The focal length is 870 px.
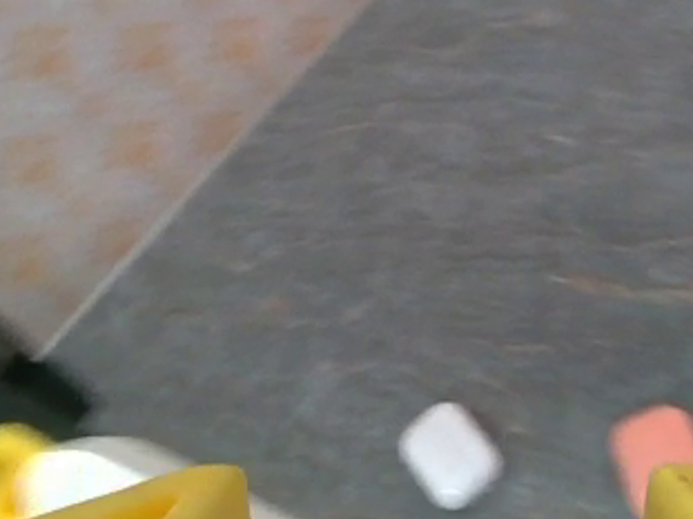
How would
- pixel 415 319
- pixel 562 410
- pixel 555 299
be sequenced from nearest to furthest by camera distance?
pixel 562 410, pixel 555 299, pixel 415 319

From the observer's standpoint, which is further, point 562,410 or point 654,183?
point 654,183

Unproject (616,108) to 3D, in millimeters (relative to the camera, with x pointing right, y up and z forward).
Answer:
(195, 109, 608)

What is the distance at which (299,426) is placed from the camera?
594mm

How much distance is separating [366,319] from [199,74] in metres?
0.361

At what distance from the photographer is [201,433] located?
2.079 feet

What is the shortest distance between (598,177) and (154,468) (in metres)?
0.481

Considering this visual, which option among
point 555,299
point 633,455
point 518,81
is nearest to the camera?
point 633,455

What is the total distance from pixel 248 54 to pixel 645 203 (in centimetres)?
47.0

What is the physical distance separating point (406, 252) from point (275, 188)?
0.165 meters

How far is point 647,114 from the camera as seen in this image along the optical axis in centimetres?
59.1

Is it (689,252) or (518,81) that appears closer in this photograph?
(689,252)

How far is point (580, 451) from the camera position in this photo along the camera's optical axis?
48.5cm

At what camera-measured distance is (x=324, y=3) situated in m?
0.909

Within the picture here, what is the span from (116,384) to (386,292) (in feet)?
0.766

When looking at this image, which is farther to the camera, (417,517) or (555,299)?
(555,299)

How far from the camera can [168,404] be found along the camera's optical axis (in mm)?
666

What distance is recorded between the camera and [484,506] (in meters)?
0.497

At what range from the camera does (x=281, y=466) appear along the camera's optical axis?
0.583 metres

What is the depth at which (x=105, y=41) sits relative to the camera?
783mm

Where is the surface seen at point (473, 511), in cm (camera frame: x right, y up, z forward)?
(7.2, -14.1, 49.8)

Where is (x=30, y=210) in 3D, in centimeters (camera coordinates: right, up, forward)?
(-27.8, 4.5, 80.2)

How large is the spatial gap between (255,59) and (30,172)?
0.241m
